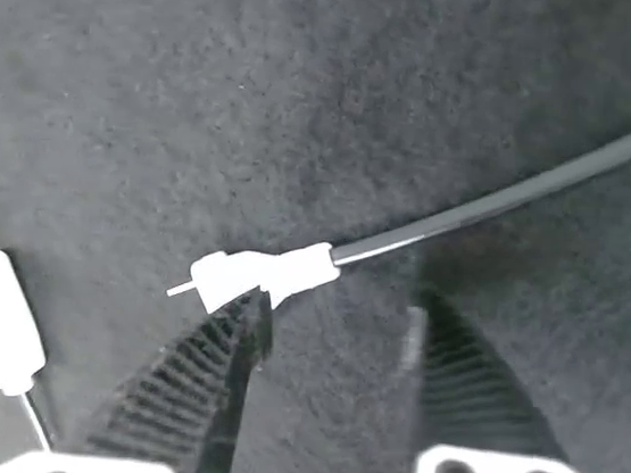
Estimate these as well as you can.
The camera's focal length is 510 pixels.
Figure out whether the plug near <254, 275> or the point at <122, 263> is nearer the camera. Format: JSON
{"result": "plug near <254, 275>"}
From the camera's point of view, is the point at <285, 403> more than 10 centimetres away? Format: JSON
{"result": true}
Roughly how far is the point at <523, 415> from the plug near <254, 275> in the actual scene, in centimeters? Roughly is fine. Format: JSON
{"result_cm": 9}
